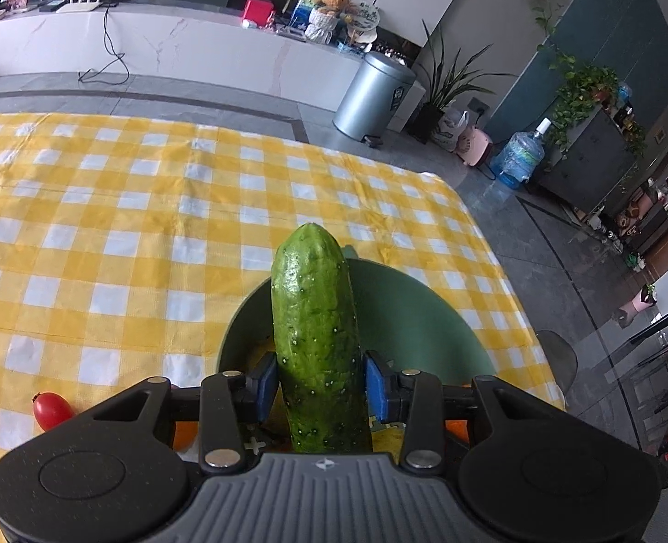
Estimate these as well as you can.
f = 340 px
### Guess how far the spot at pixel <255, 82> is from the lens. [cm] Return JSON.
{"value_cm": 139.4}

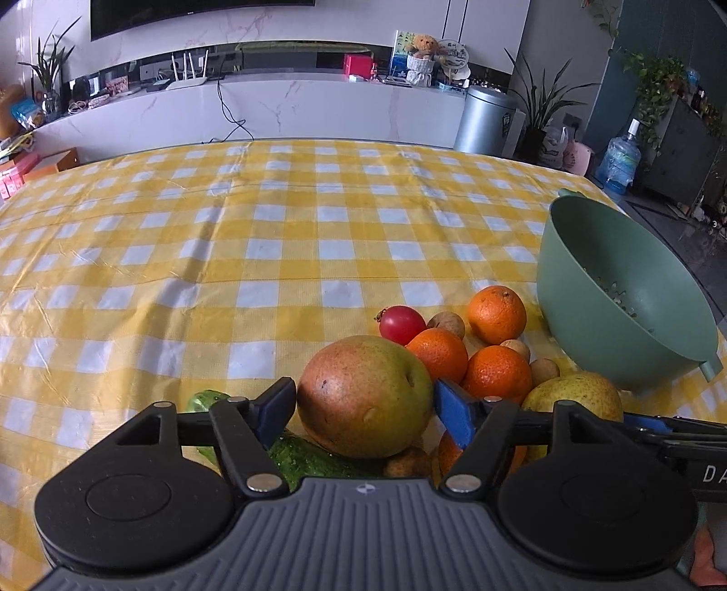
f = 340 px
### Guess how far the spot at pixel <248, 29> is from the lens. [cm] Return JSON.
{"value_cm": 122.1}

